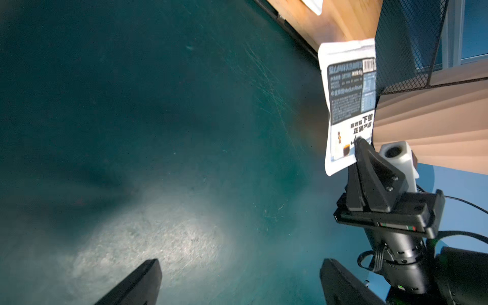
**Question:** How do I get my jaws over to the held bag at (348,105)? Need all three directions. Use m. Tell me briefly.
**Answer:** 0.113 m to the right, 0.053 m up and 0.122 m forward.

